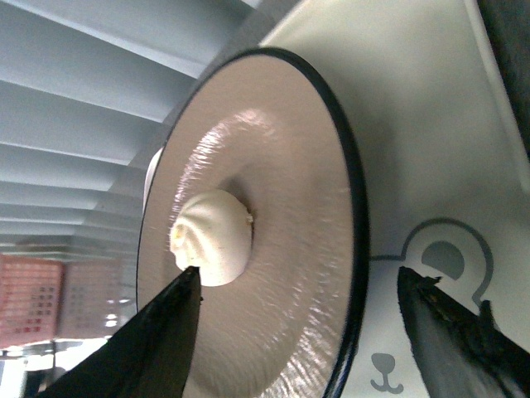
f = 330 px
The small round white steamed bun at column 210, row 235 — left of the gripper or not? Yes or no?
Yes.
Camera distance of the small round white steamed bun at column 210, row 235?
~0.174 meters.
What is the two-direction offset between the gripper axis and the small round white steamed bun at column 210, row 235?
Left by 0.037 meters, down by 0.033 meters.
